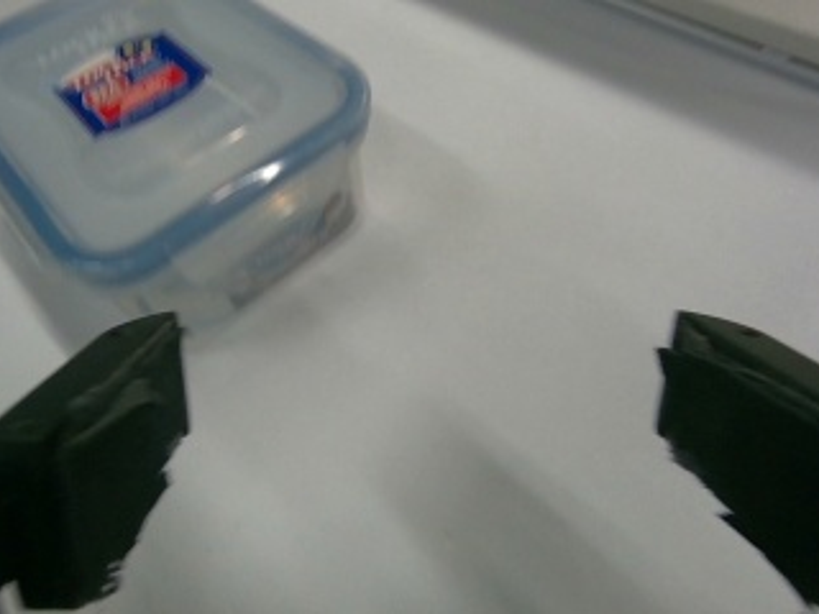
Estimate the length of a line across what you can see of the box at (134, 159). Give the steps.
Real size: about 9.5 cm
Opposite edges: (6, 224), (341, 57)
Size in pixels = sqrt((341 - 6)^2 + (224 - 57)^2) = 374 px
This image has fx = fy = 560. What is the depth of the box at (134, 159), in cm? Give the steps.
Depth = focal length * real size / size in pixels = 560 * 9.5 / 374 = 14.2 cm
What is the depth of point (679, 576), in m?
0.126
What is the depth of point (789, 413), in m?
0.068
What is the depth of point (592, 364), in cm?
15.5
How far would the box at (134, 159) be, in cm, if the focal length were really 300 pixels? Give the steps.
Depth = focal length * real size / size in pixels = 300 * 9.5 / 374 = 7.6 cm
